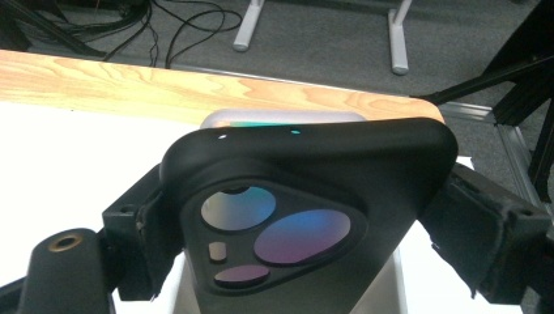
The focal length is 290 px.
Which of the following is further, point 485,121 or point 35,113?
point 485,121

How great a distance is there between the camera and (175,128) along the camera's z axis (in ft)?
0.93

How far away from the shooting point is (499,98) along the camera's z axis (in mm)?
1274

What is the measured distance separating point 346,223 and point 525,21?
127.3 centimetres

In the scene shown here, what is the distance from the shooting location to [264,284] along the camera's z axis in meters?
0.09

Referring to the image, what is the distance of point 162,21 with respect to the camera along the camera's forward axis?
143.7 centimetres

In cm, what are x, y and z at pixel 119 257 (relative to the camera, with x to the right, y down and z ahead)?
(-3.7, 2.4, 6.7)

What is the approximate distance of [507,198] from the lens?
6.9 centimetres

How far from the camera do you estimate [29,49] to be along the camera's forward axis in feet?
4.09

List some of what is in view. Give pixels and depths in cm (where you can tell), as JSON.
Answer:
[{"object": "wooden strip", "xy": [132, 85], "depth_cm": 33.6}, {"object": "dark phone", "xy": [307, 223]}]

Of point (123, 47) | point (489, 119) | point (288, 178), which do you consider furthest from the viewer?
point (123, 47)

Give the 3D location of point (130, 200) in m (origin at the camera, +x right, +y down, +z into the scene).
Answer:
(-0.036, 0.011, 0.069)

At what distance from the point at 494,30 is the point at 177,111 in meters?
1.95

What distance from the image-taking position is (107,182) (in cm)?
24.5

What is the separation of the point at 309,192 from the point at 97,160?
252mm

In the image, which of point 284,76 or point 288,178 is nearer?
point 288,178

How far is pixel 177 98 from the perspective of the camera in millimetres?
327

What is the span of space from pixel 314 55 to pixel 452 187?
54.76 inches
